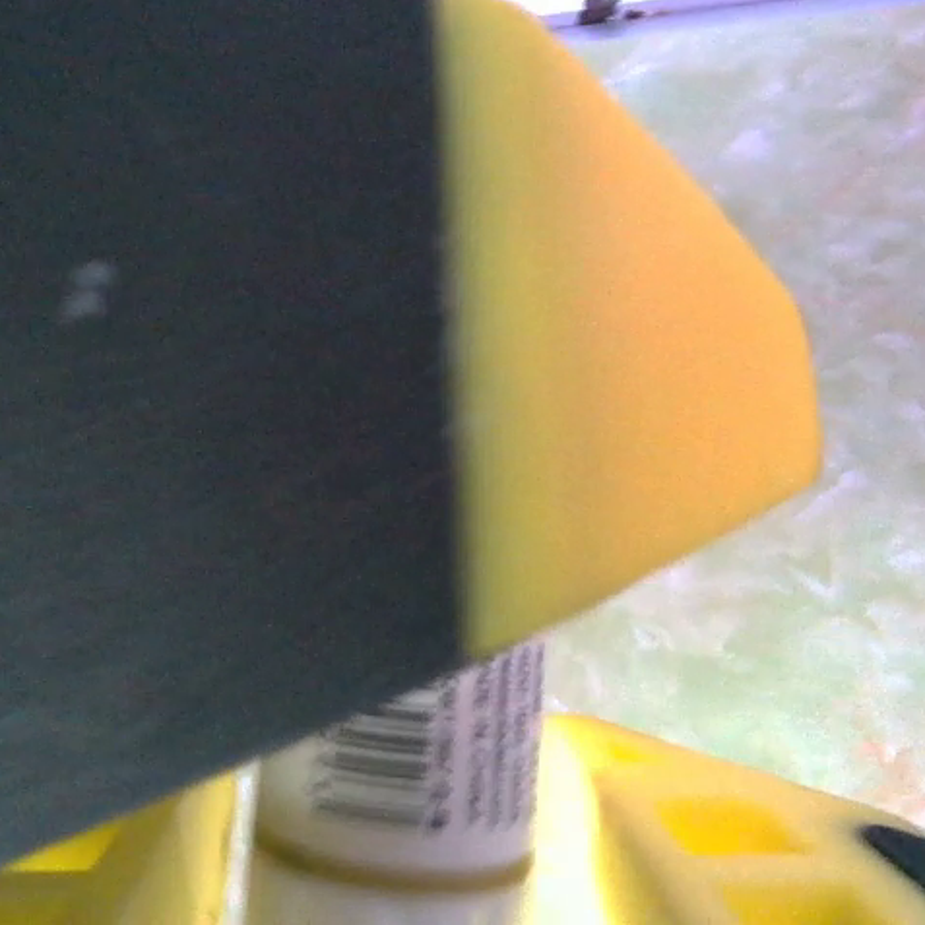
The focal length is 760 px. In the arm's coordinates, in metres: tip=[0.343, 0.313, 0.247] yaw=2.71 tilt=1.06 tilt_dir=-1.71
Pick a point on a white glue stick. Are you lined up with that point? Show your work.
White glue stick: at (412, 790)
Going straight down, the gripper lands at: (386, 756)
Offset right in the picture: about 0.020 m
Offset up in the picture: about -0.010 m
Picture right, in the arm's axes = (cos(yaw), sin(yaw)) = (cos(2.71), sin(2.71)) = (-0.908, 0.418)
Picture up, in the arm's axes = (-sin(yaw), cos(yaw)) = (-0.418, -0.908)
Move = offset right * picture right + offset up * picture up = 0.020 * (-0.908, 0.418) + (-0.010) * (-0.418, -0.908) = (-0.014, 0.017) m
Target = tip + move = (0.343, 0.313) + (-0.014, 0.017) = (0.329, 0.330) m
Distance to move = sqrt((-0.014)^2 + 0.017^2) = 0.022 m
Lined up (within 0.02 m)? 0.022 >= 0.02, so no
